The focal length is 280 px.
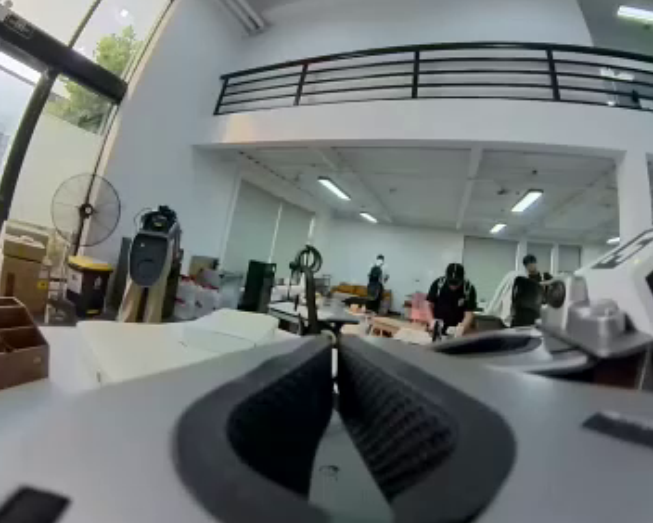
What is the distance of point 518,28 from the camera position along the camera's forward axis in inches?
80.53

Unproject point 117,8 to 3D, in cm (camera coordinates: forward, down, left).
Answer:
(211.5, -305.2, 275.7)

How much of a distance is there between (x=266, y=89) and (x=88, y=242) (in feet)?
9.862

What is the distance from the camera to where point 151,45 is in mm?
2626

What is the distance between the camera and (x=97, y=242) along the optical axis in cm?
264.0

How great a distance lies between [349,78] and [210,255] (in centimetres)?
342.5

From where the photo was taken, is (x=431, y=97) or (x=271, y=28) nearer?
(x=431, y=97)

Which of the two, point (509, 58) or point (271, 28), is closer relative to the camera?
point (509, 58)

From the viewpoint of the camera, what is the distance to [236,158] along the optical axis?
14.535 feet

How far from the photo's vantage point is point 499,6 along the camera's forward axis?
6.882 feet

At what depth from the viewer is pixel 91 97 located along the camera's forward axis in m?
2.387

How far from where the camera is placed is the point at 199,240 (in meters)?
4.178

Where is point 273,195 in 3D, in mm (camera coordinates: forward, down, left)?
(5670, -1360, 1119)

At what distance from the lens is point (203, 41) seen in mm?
3193

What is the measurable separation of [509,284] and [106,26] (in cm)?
489.1

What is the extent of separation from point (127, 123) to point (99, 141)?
43.4 cm

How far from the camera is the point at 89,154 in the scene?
261.7 cm

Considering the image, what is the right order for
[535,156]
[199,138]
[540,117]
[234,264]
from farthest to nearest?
[234,264], [199,138], [535,156], [540,117]

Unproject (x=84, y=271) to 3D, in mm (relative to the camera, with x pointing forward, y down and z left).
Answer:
(2201, 205, 2272)

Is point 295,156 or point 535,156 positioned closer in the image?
point 535,156

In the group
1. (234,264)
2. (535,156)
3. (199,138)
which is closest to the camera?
(535,156)

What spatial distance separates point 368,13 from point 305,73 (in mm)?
1264

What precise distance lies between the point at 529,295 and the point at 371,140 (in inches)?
78.36
